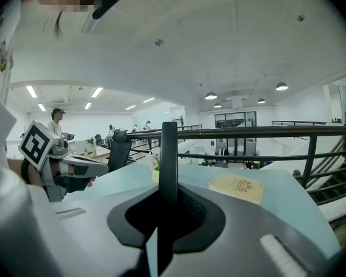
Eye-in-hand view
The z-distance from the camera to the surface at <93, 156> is 1.173 m.
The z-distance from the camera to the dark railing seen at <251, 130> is 0.531 m.
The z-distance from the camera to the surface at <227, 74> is 3.067 m.
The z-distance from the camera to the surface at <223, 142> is 6.244 m.
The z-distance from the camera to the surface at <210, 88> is 4.184 m.
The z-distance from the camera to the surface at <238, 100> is 4.502 m.
